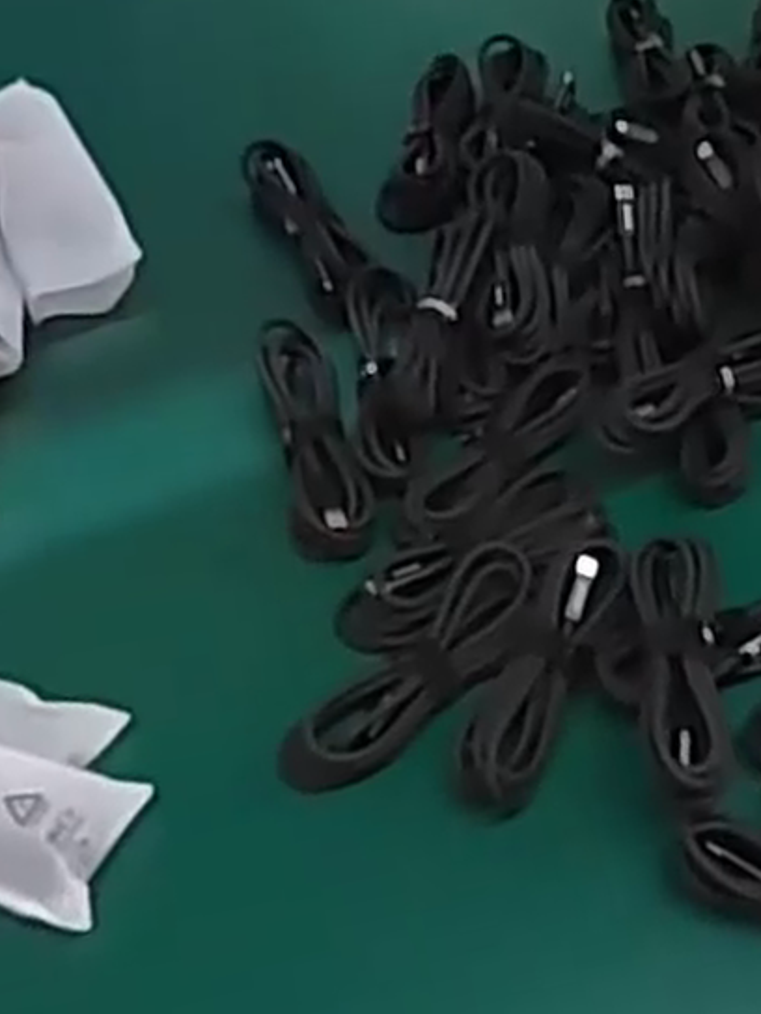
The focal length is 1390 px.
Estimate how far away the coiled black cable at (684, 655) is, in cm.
49.9
